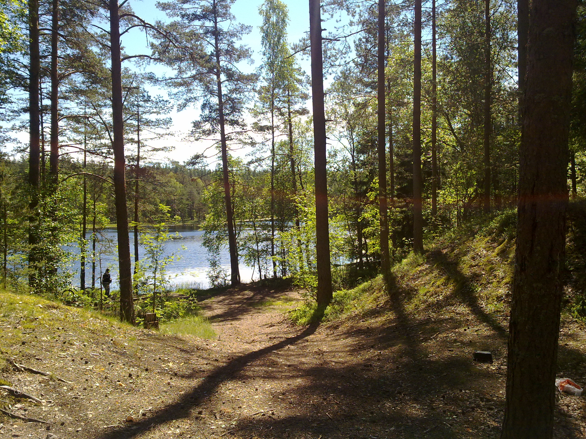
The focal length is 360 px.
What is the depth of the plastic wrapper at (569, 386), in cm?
350.0
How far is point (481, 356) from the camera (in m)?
4.45
